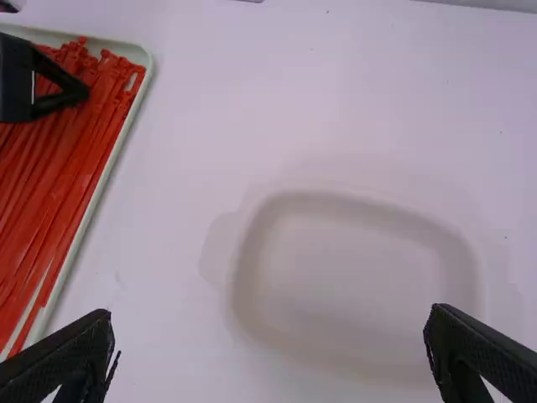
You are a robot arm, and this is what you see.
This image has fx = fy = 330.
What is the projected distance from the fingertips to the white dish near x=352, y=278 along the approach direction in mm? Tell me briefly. Around 160 millimetres to go.
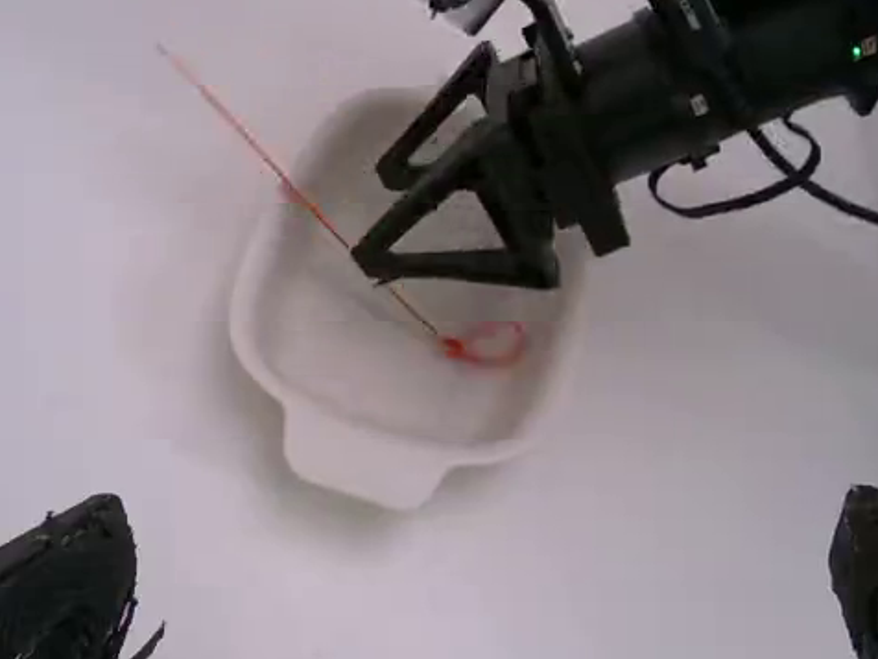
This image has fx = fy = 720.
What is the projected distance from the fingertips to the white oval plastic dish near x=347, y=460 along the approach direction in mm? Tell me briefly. Around 133 millimetres to go.
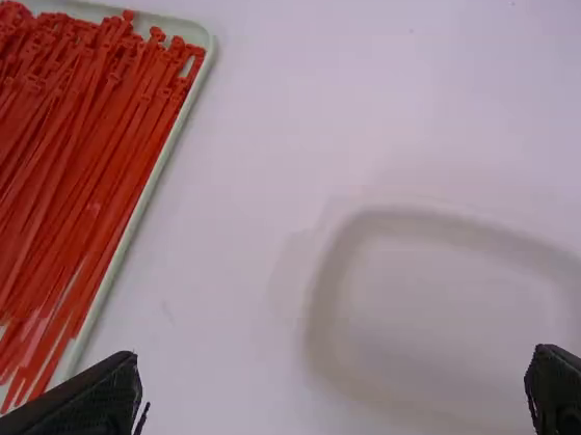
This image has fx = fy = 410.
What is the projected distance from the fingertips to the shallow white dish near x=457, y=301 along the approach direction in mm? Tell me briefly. Around 164 millimetres to go.
